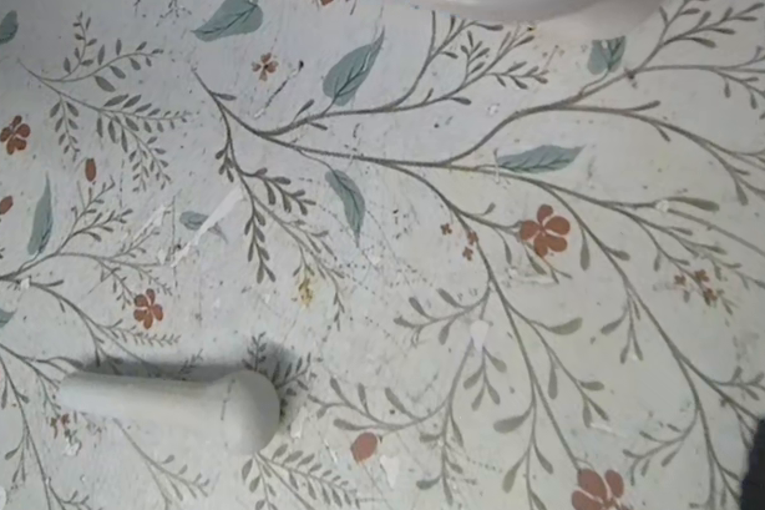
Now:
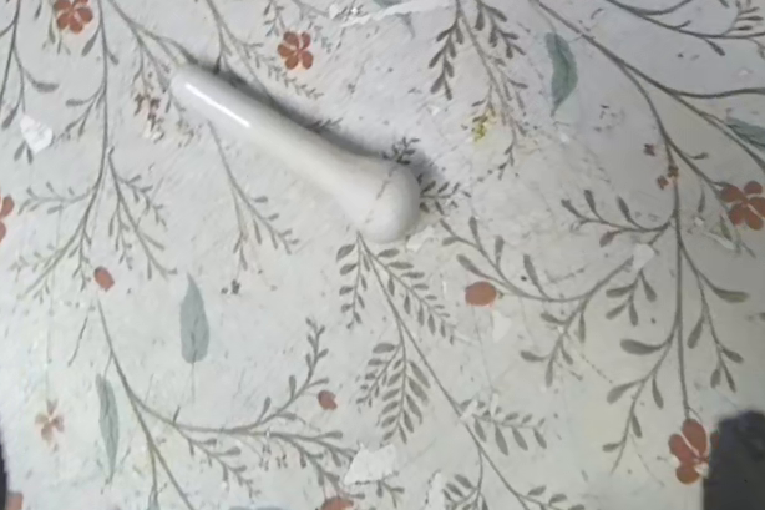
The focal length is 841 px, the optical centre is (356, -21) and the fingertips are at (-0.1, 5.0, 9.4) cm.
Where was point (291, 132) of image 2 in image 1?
[161, 388]
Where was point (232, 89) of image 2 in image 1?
[107, 375]
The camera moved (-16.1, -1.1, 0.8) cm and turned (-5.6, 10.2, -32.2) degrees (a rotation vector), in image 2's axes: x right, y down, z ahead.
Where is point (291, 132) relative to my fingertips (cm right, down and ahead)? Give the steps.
Match in image 1: (161, 388)
Lens distortion: small
Corrected for the turn = (161, 388) rotated by (5.6, -10.2, 32.2) degrees = (-168, 109)
Shift in x = -168 - 291 = -459 px
Pixels from centre = -168 - 356 = -524 px
Depth = (focal length * move right - pixels from centre * move ahead) / shift = (841 * (-16.1) - (-524) * 0.8) / (-459) = (-13540.1 - (-419.2)) / (-459) = -13120.9 / (-459) = 28.6 cm
Right of the camera ~ -2.2 cm
Down from the camera ~ 4.9 cm
Offset = (right, down, depth) - fingertips = (-2.2, 4.9, 28.6) - (-0.1, 5.0, 9.4) = (-2.1, -0.1, 19.2) cm
Between the fingers? no
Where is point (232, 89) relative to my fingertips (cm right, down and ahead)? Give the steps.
Match in image 1: (107, 375)
Lens distortion: small
Corrected for the turn = (107, 375) rotated by (5.6, -10.2, 32.2) degrees = (-215, 70)
Shift in x = -215 - 232 = -447 px
Pixels from centre = -215 - 356 = -571 px
Depth = (focal length * move right - pixels from centre * move ahead) / shift = (841 * (-16.1) - (-571) * 0.8) / (-447) = (-13540.1 - (-456.8)) / (-447) = -13083.3 / (-447) = 29.3 cm
Right of the camera ~ -4.3 cm
Down from the camera ~ 3.6 cm
Offset = (right, down, depth) - fingertips = (-4.3, 3.6, 29.3) - (-0.1, 5.0, 9.4) = (-4.2, -1.4, 19.9) cm
Between the fingers? no
